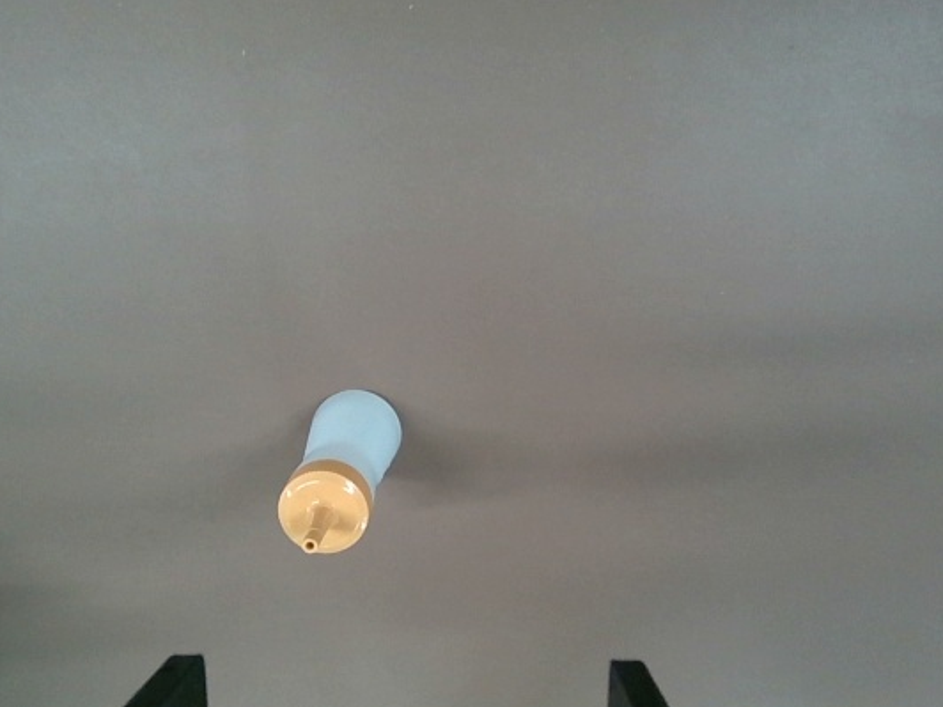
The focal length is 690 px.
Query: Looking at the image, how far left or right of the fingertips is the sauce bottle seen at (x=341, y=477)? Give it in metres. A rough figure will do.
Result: left: 0.05 m
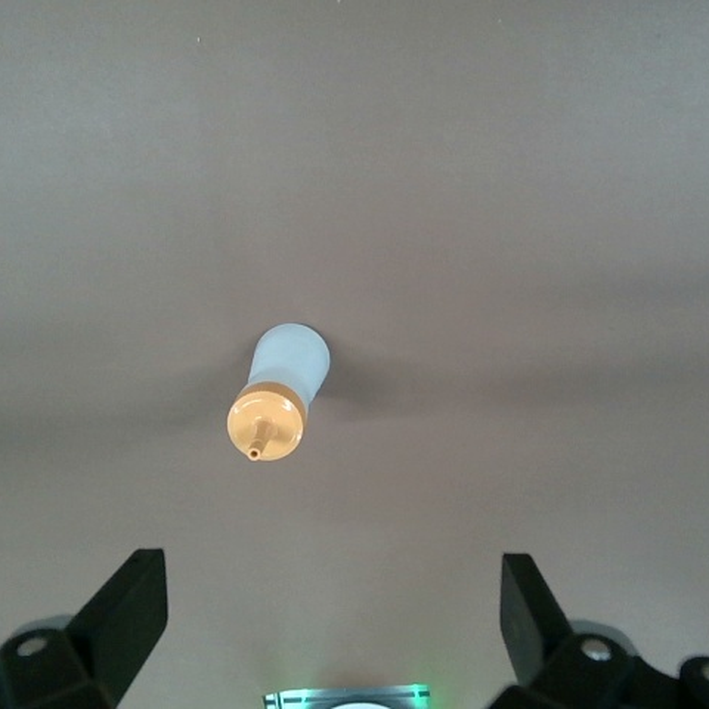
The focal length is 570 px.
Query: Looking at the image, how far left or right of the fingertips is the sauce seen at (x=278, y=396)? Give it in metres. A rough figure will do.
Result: left: 0.05 m
